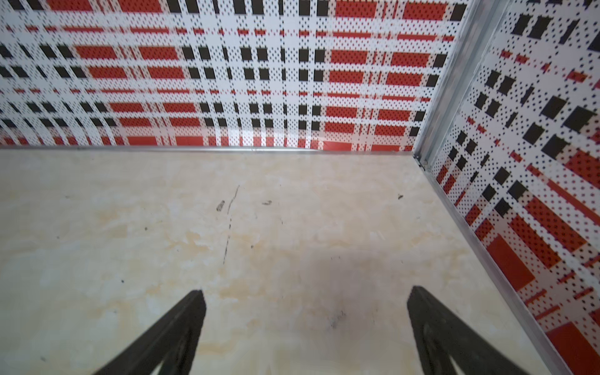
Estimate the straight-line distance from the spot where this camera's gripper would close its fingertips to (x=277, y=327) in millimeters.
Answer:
163

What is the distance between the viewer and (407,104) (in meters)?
0.45

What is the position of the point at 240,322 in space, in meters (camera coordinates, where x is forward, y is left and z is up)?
(0.228, 0.069, -0.141)

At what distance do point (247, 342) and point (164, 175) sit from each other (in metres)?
0.32

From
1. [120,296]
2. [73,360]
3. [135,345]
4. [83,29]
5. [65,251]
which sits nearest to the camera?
[135,345]

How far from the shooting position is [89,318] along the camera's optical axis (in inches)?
8.98

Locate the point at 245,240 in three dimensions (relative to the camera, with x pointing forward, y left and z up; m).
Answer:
(0.301, 0.083, -0.077)

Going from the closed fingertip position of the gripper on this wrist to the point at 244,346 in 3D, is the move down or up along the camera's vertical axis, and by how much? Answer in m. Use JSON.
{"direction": "down", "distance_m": 0.104}

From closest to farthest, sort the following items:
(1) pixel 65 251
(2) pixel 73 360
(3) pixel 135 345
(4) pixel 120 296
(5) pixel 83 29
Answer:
(3) pixel 135 345, (2) pixel 73 360, (4) pixel 120 296, (1) pixel 65 251, (5) pixel 83 29

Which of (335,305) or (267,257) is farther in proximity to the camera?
(267,257)

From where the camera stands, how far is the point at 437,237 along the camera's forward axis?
1.014ft

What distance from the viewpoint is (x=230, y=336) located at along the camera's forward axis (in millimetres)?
218

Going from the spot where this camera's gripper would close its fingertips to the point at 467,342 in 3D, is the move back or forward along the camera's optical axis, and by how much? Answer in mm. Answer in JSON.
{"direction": "back", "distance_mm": 34}

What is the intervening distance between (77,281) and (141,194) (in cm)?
14.4

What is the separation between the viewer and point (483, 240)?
354 millimetres

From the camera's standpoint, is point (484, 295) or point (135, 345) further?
point (484, 295)

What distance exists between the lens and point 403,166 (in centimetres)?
43.4

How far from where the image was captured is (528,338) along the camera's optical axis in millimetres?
221

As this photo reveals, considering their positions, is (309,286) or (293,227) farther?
(293,227)

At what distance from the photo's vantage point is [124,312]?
23.2 centimetres

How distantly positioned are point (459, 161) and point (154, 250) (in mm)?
536

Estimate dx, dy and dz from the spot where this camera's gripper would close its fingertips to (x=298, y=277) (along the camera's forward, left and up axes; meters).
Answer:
(0.170, 0.005, -0.060)

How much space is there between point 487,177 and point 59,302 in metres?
0.61

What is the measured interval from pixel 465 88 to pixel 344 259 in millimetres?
377

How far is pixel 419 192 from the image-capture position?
0.38 m

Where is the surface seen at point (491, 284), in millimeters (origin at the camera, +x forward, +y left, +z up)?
(261, -232, -118)

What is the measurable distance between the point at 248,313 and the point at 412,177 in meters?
0.35
